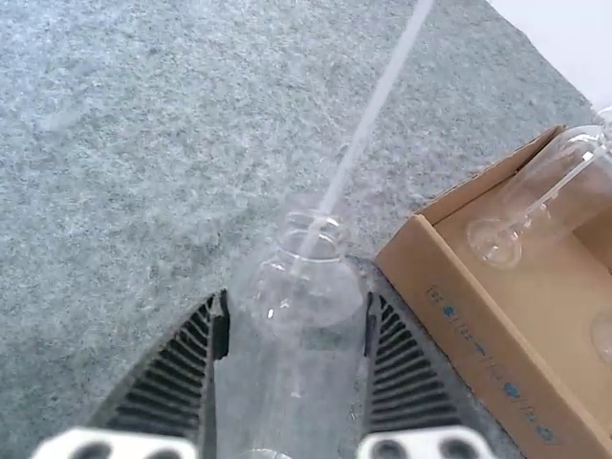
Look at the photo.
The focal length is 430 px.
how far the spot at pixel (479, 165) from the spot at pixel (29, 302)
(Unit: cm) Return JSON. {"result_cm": 29}
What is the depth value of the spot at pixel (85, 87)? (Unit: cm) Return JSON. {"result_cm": 27}
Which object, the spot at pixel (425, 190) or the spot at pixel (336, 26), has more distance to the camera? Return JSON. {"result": "spot at pixel (336, 26)"}
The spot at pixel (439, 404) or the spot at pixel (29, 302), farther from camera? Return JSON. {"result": "spot at pixel (29, 302)"}
